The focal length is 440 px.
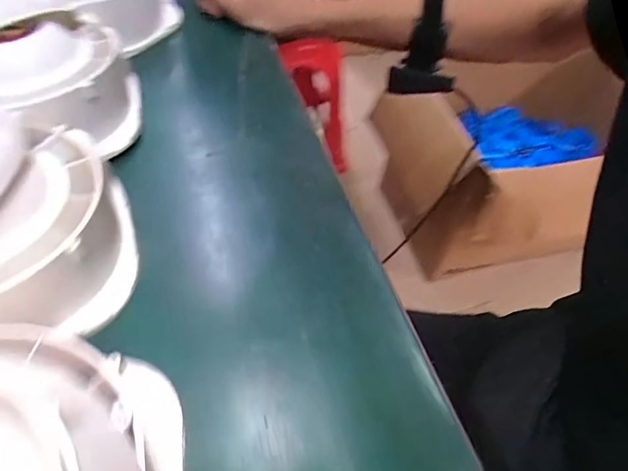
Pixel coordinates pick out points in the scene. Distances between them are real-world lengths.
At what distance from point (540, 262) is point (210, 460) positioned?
1.046 metres

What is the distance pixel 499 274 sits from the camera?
1.163 meters

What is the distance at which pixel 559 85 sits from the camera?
1.196m

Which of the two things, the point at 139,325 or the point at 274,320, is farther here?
the point at 274,320

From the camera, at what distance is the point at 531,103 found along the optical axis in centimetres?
120.2

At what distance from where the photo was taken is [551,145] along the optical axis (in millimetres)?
1154

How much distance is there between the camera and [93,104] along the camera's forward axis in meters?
0.297

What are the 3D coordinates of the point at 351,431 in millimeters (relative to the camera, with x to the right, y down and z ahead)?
(31, 159, 358)

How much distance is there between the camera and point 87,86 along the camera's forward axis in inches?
11.32

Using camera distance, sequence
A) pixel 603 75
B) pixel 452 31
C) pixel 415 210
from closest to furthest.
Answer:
pixel 452 31
pixel 415 210
pixel 603 75

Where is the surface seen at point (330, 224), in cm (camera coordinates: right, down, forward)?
(1.2, -0.8, 31.7)

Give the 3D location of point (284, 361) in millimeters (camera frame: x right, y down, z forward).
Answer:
(-24, 100, 352)

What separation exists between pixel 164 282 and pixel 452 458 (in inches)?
10.35

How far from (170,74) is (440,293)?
0.949 meters

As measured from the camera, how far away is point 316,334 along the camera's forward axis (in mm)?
355

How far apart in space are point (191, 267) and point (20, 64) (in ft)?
0.544

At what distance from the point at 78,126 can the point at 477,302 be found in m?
1.081

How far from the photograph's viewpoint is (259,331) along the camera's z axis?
34.2 cm

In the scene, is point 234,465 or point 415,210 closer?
point 234,465

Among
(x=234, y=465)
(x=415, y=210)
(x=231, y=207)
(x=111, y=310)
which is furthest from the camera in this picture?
(x=415, y=210)

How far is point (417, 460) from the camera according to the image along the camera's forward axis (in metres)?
0.354

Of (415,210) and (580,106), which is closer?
(415,210)

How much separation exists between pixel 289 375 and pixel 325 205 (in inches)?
5.66
